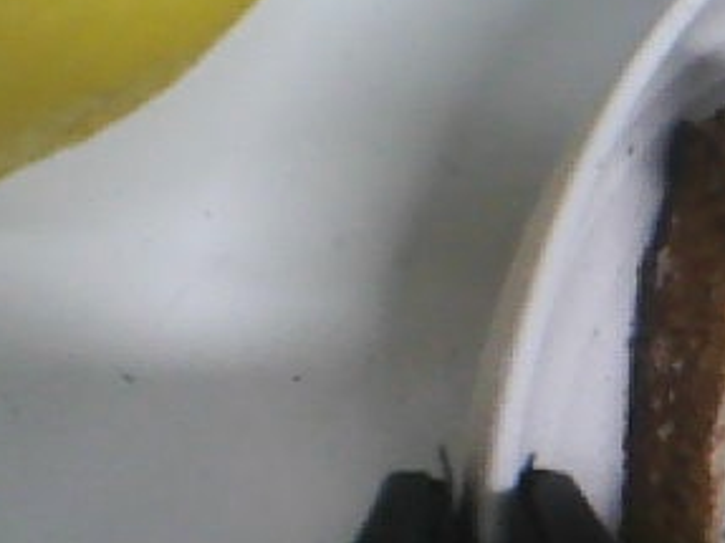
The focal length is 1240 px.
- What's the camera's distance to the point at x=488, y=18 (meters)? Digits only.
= 0.198
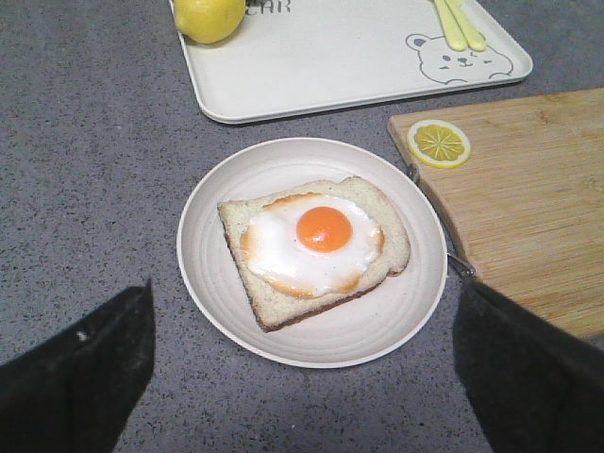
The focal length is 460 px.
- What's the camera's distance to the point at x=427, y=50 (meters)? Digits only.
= 0.536
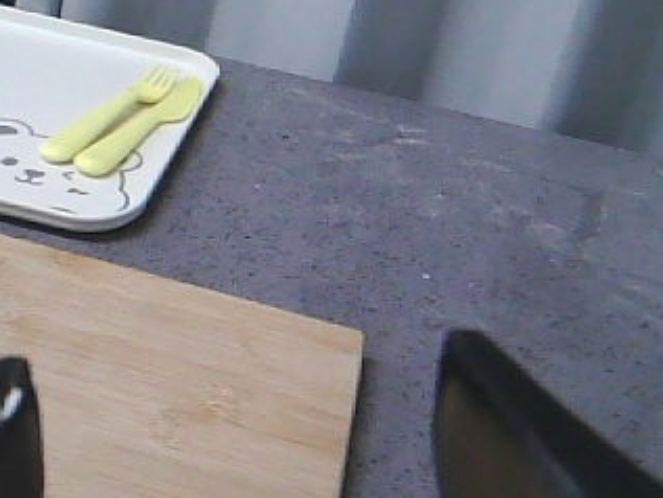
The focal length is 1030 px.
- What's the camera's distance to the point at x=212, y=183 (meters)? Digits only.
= 0.610
